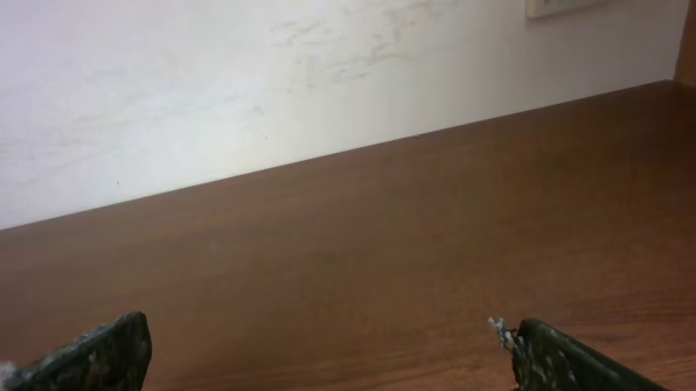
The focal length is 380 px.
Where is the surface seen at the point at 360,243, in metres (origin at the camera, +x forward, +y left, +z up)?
(0.408, -0.013, -0.051)

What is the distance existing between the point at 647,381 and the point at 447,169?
45.6 centimetres

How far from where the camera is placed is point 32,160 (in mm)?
589

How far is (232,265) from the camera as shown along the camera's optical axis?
41.9 centimetres

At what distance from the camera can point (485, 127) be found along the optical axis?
1.973ft

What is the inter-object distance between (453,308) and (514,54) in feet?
1.46

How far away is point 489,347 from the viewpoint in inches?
10.81

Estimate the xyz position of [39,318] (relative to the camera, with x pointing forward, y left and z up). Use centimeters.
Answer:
(40.5, 34.2, -13.6)

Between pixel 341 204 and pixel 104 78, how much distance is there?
1.308 ft

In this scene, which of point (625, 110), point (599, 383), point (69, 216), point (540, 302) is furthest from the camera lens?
point (69, 216)

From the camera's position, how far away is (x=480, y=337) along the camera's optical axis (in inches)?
11.12

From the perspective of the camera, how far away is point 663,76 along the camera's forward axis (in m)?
0.62

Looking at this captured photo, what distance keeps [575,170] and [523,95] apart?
0.21 metres

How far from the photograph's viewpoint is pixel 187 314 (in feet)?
1.19

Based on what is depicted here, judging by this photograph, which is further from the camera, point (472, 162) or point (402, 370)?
point (472, 162)

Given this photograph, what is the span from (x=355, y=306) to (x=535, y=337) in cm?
25.7

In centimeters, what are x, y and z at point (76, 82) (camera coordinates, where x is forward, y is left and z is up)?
(53.9, 39.9, 16.7)

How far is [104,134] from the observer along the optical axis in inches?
22.86

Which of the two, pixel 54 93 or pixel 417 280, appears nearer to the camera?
pixel 417 280

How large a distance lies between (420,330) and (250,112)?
16.80 inches

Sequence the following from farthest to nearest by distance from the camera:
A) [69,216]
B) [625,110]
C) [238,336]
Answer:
[69,216] → [625,110] → [238,336]

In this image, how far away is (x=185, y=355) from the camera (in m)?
0.32

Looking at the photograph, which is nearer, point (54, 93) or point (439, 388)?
point (439, 388)
